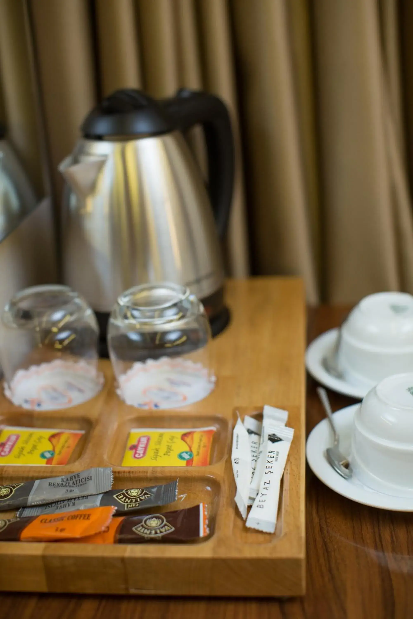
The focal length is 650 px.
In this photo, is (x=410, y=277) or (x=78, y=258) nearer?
(x=78, y=258)

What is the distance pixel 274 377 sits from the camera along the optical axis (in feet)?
2.36

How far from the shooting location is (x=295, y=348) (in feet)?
2.57

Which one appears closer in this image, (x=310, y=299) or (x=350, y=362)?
(x=350, y=362)

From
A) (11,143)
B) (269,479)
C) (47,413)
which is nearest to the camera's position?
(269,479)

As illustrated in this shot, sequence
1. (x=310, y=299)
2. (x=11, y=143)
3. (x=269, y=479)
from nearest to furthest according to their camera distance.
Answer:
(x=269, y=479) → (x=11, y=143) → (x=310, y=299)

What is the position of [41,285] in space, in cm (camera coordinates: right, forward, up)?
(-22, 85, 3)

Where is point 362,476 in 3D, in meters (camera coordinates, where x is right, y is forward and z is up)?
(0.14, 0.57, -0.15)

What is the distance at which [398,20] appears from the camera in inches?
36.1

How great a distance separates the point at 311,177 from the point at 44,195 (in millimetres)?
411

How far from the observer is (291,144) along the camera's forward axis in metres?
0.94

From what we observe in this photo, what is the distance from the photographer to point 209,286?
2.63 feet

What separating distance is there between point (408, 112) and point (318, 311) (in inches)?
12.7

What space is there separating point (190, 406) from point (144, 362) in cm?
8

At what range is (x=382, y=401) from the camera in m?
0.57

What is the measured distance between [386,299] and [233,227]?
316 millimetres

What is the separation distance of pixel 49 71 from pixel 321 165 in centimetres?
42

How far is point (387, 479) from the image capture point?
56 centimetres

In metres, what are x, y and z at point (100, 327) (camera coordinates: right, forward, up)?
(-0.13, 0.79, -0.02)

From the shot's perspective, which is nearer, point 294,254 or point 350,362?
point 350,362

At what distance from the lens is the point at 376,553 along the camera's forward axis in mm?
522

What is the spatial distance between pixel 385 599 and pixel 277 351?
0.35 m

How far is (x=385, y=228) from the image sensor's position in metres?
0.96
